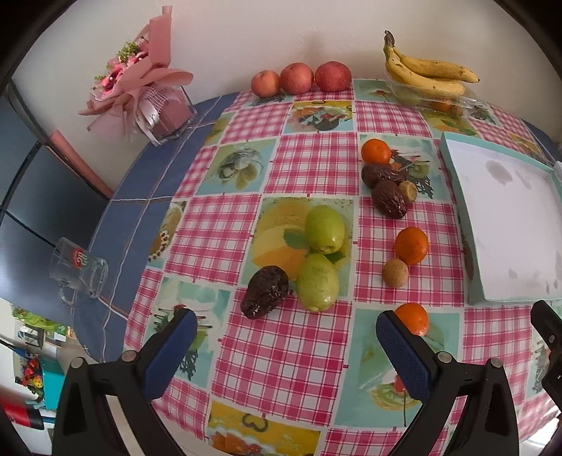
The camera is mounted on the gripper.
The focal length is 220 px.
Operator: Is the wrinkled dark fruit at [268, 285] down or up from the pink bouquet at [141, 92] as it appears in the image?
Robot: down
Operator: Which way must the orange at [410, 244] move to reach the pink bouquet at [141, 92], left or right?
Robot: left
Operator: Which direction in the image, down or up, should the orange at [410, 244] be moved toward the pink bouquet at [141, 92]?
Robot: up
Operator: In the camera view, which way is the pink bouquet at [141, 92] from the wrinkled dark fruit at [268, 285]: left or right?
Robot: left
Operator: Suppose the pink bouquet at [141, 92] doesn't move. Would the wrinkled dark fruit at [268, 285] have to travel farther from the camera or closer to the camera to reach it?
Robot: farther
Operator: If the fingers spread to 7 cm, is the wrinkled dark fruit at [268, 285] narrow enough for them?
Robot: yes
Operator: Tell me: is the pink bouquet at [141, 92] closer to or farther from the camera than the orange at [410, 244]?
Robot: farther
